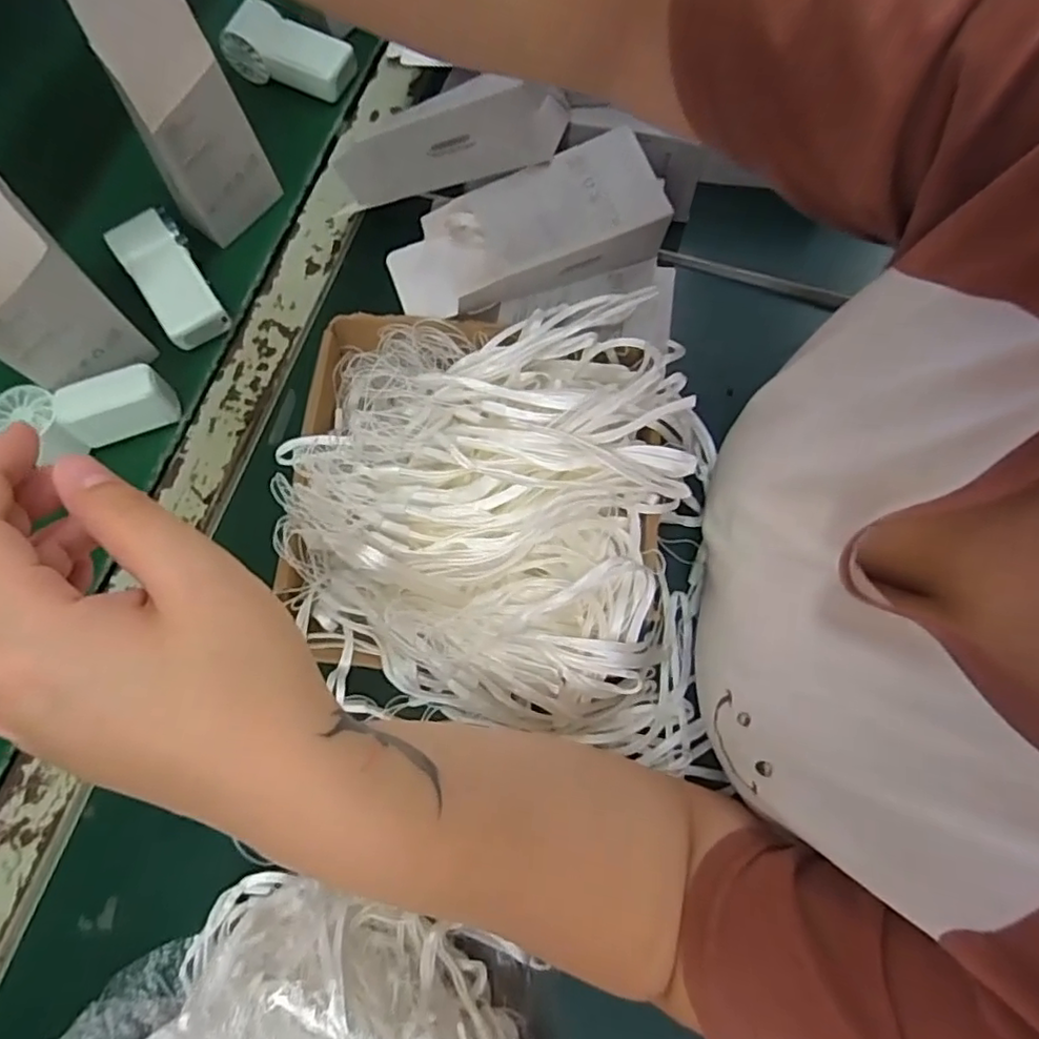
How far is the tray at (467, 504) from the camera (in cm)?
34.5
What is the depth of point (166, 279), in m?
0.412
